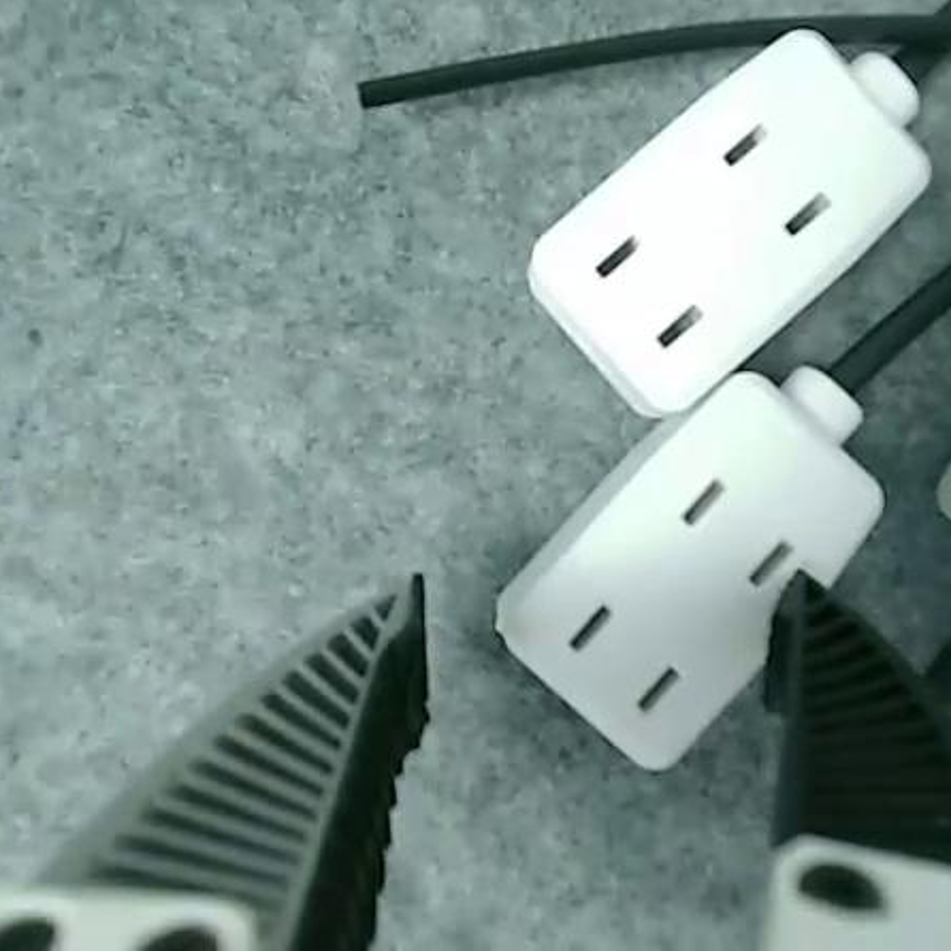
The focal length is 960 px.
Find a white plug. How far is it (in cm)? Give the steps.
Location: (711, 237)
Endpoints: (583, 349), (902, 73)
Size in the image = sqrt((902 - 583)**2 + (349 - 73)**2) = 422 px
Real size ~ 5.5 cm
Depth = focal length * real size / size in the image = 960 * 5.5 / 422 = 12.5 cm
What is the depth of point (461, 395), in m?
0.134
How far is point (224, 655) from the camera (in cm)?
13.8
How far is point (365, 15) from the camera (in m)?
0.131
